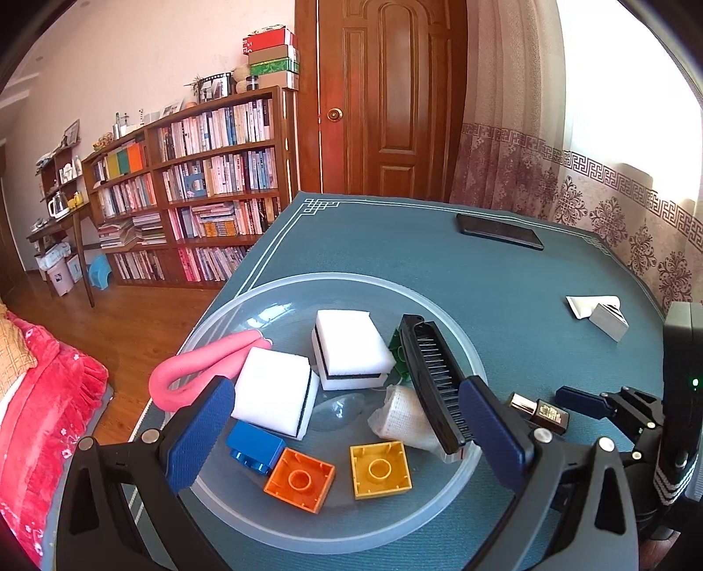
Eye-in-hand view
(1) Say the depth of the point at 552,154.
Solution: 580 mm.
(2) How far is it from the point at 570,286 over to the point at 552,154?
Solution: My estimate is 621 mm.
(3) Estimate how far from the lens the point at 296,330 is.
Solution: 238 mm, roughly.
(4) Tell me if the point at 282,511 is beyond 210 mm from the camera.
Solution: no
(5) Find the distance between the point at 128,333 and the camera.
Solution: About 1204 mm.
(6) Could you estimate how far the point at 570,286 is from the camera?
Solution: 301 mm.
(7) Camera-wise, the point at 447,201 or the point at 424,468, which is closer?
Solution: The point at 424,468, by the look of it.
(8) Kindly provide the distance between the point at 424,468 and the point at 282,511.
Solution: Best guess: 90 mm.
